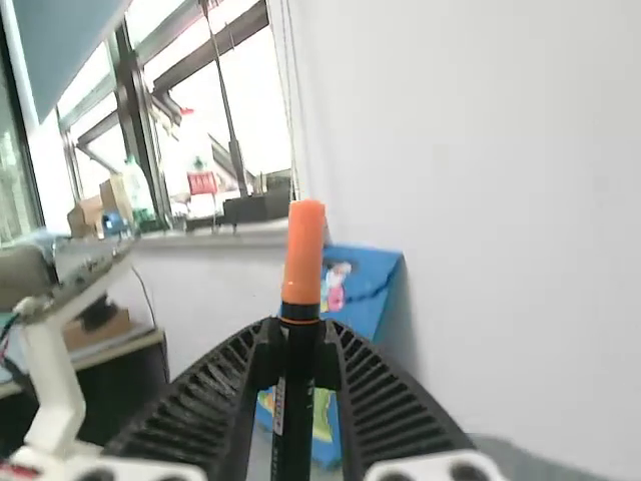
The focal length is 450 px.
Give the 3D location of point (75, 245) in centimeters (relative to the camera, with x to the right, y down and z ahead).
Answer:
(-82.7, 1.3, 147.4)

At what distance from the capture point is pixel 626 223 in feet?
1.30

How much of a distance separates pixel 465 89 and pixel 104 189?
45.62 inches

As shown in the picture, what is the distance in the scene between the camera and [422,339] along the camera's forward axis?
0.58m

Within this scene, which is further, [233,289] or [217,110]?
[217,110]

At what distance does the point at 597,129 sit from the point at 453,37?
0.18 m

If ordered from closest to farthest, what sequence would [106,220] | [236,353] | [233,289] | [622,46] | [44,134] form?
[236,353]
[622,46]
[233,289]
[106,220]
[44,134]

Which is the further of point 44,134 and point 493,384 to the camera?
point 44,134

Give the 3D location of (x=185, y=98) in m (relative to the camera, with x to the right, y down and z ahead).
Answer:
(-0.370, -0.365, 1.163)

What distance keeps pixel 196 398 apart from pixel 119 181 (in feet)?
4.40

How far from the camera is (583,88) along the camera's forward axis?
40.0 cm

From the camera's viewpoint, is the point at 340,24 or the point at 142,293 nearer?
the point at 340,24

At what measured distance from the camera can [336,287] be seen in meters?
0.61

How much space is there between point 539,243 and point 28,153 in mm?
2154

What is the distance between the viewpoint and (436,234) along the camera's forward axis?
1.760 ft

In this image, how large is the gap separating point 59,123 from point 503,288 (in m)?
1.92

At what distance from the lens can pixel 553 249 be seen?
445mm

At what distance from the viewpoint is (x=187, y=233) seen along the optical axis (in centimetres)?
88.7

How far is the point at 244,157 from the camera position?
97.9 centimetres

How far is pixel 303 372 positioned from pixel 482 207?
0.41m

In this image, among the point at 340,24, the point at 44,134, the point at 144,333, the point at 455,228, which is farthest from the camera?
the point at 44,134

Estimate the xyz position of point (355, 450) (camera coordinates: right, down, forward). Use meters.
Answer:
(0.004, 0.038, 0.082)

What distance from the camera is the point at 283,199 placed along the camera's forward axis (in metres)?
0.72
